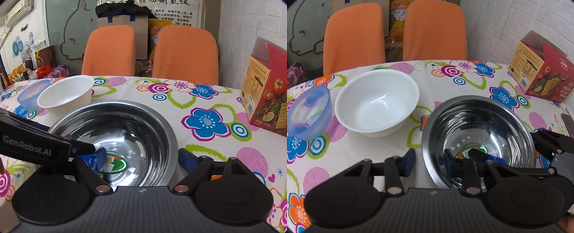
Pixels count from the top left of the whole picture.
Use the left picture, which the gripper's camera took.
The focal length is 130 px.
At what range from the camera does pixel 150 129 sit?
15.1 cm

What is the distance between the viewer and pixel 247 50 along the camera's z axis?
0.47 m

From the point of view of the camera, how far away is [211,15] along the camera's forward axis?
2.494ft

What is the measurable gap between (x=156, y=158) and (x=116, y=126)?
0.07 metres

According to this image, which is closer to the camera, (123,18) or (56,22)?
(123,18)

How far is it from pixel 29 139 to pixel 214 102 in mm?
291

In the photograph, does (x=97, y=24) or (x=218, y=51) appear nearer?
(x=218, y=51)

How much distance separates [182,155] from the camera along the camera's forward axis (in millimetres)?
118

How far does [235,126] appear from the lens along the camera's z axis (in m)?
0.19

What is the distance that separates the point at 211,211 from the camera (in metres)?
0.04

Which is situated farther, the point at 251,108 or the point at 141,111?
the point at 251,108

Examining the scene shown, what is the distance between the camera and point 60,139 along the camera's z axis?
9.4 cm

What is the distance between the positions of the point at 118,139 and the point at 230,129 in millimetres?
178

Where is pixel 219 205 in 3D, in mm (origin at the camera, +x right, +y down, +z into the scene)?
(31, 36, 39)

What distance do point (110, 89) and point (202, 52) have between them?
1.943 feet

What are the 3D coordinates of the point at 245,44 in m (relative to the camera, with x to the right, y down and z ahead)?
(0.538, -0.386, 0.478)

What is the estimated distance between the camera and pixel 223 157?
0.15 m
